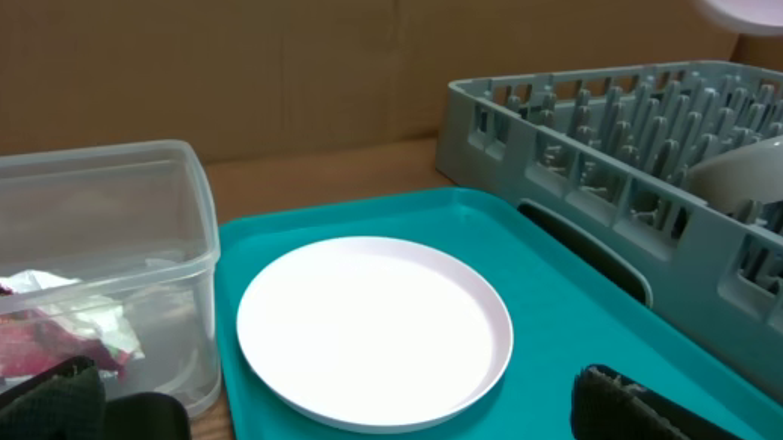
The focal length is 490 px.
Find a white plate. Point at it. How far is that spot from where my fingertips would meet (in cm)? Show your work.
Where the fingertips would meet: pixel (335, 384), depth: about 9.5 cm
White plate: pixel (377, 328), depth: about 35.2 cm
Ahead = object depth - fingertip depth = 35.2 - 9.5 = 25.7 cm
Right of the fingertips: about 2.8 cm
Down from the fingertips: about 5.1 cm
Total distance = sqrt(ahead^2 + right^2 + down^2) = sqrt(25.7^2 + 2.8^2 + 5.1^2) = 26.4 cm
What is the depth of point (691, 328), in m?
0.341
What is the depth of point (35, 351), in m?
0.250
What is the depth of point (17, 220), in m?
0.371
